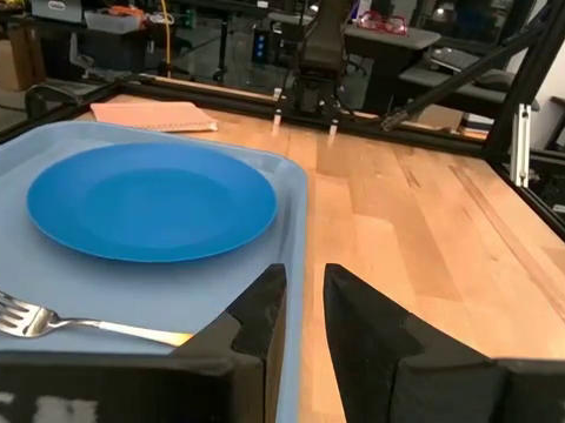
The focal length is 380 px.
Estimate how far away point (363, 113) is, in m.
0.88
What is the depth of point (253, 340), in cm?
6.3
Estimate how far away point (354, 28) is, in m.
1.10
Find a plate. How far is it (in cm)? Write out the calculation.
Position in the image: (153, 212)
Endpoints: (27, 202), (276, 202)
Apparent span = 276 − 27 = 249 px
Real span ≈ 24.6 cm
Depth = focal length × real span ÷ apparent span = 380 × 24.6 ÷ 249 = 37.5 cm
